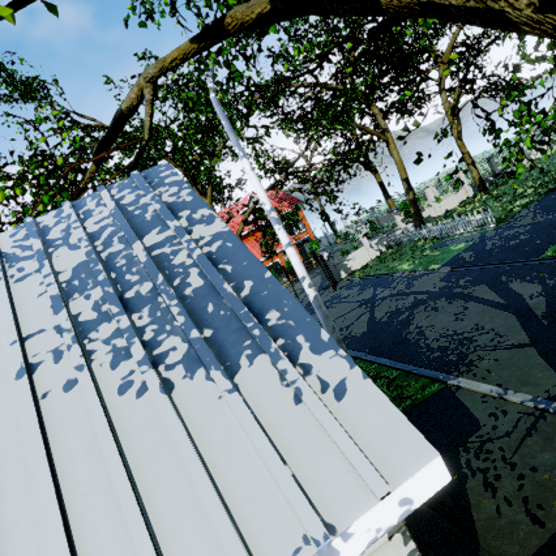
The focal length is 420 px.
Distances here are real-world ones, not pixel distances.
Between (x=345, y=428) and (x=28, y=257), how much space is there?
13.0ft

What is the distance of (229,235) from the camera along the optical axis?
4.51m

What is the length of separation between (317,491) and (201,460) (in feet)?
2.74

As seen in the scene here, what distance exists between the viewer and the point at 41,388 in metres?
3.47

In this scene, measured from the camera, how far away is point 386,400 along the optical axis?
3.04 meters

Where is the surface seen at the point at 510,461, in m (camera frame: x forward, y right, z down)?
(6.85, 3.83, 3.03)

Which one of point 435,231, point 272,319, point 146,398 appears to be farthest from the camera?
point 435,231

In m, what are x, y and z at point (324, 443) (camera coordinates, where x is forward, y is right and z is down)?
(2.88, 0.32, 1.16)

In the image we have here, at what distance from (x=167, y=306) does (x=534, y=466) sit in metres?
6.32

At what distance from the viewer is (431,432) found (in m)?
8.52

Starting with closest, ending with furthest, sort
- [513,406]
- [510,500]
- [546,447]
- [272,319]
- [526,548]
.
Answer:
[272,319] < [526,548] < [510,500] < [546,447] < [513,406]

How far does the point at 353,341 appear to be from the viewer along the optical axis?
1627 centimetres

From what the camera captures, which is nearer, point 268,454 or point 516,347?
point 268,454

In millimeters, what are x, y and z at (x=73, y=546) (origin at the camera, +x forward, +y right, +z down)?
(2617, -1322, 1736)

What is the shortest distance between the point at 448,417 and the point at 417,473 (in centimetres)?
689

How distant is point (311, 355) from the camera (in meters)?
3.37

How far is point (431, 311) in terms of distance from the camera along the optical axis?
49.9ft

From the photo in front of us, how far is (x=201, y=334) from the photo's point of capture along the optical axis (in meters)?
3.65

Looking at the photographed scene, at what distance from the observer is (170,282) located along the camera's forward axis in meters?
4.13

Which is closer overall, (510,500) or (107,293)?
(107,293)

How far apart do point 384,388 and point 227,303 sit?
8.51 meters

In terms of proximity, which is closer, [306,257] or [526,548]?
[526,548]

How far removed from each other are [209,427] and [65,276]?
8.09ft
